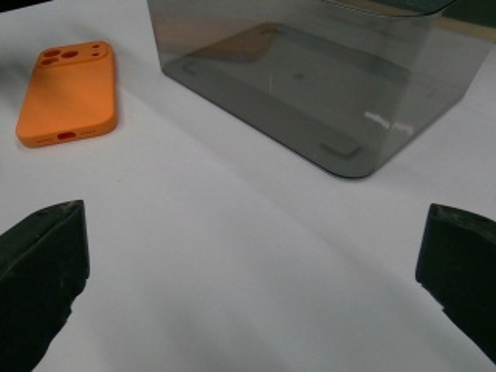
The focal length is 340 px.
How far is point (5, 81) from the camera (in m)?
0.34
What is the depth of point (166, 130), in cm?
25.9
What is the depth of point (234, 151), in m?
0.24
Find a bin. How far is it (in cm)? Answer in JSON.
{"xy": [338, 73], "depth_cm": 17.7}
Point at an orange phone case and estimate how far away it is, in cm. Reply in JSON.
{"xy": [68, 104], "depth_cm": 27.4}
